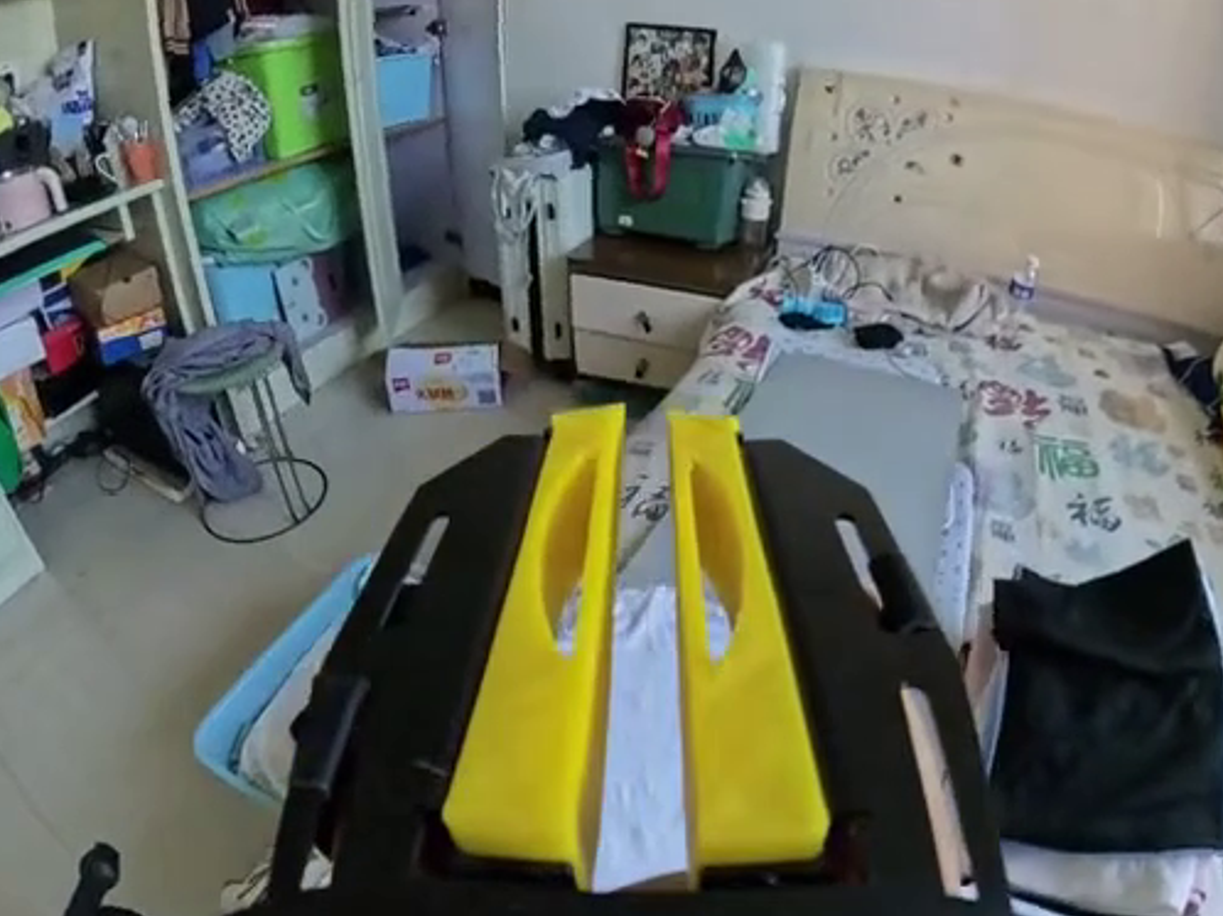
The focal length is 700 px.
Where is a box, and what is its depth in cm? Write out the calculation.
Location: (445, 379)
Endpoints: (386, 381), (499, 375)
Apparent span = sqrt((499 - 386)**2 + (381 - 375)**2) = 113 px
True span ~ 56.1 cm
Depth = focal length * true span / apparent span = 700 * 56.1 / 113 = 347.5 cm
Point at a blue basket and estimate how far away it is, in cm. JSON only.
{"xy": [224, 730], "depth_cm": 126.0}
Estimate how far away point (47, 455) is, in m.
2.776
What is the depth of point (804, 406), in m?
2.077
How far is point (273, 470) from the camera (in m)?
2.923
